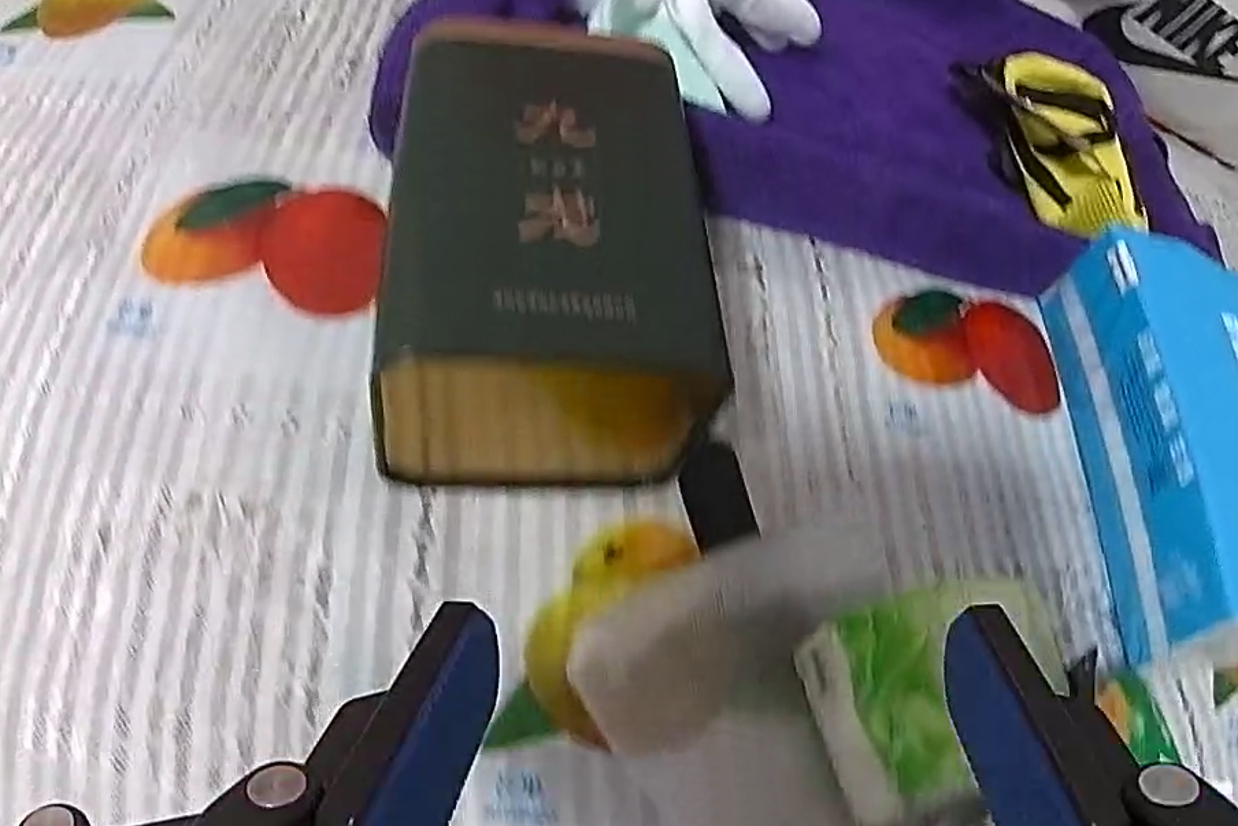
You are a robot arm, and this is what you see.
**Question:** A bar sliding in from the right side of the image would reach which one last, the white drawstring pouch or the dark green book?
**Answer:** the dark green book

**Question:** On the horizontal interval spanning the centers of the dark green book and the white drawstring pouch, which end, left or right, is the white drawstring pouch at?
**Answer:** right

**Question:** If this image were displayed mirrored, would the grey waist bag @ (1134, 0) show up on the left or right half?
**Answer:** left

